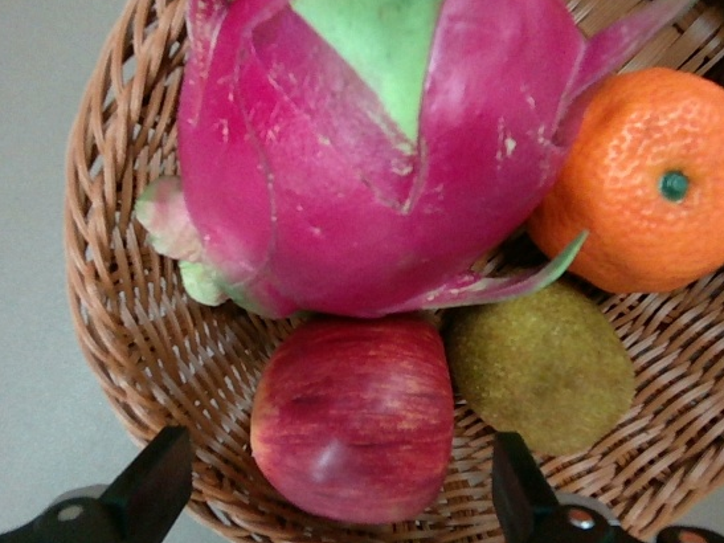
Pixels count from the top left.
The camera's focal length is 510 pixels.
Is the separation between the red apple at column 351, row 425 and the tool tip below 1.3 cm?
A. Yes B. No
B. No
